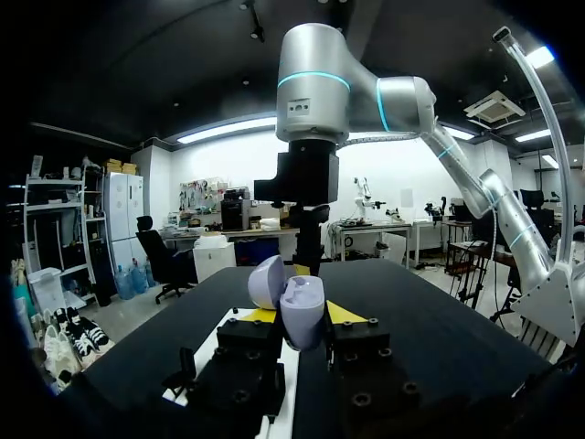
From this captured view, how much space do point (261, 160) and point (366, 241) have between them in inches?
90.34

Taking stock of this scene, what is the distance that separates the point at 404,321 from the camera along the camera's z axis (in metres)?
0.297

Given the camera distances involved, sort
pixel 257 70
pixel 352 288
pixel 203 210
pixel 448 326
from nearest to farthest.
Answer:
pixel 448 326 < pixel 352 288 < pixel 257 70 < pixel 203 210

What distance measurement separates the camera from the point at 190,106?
8.382ft

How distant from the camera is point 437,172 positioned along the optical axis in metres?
3.001

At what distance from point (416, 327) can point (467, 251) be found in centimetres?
76.0

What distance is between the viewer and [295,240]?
10.343 ft

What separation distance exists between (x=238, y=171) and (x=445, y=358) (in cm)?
350.0

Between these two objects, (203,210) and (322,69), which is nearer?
(322,69)

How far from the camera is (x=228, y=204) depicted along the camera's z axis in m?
2.636

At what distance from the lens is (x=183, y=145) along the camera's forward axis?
124.05 inches

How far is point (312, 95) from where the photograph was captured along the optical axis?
17.9cm

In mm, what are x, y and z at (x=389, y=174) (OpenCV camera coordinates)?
(1465, -981, 3048)

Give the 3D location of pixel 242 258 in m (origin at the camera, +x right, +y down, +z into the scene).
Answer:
(-0.958, 0.424, 2.802)

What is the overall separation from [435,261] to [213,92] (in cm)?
486.7

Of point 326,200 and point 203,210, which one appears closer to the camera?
point 326,200

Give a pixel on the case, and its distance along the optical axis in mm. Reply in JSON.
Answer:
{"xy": [303, 322], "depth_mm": 99}

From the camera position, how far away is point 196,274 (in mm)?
2222
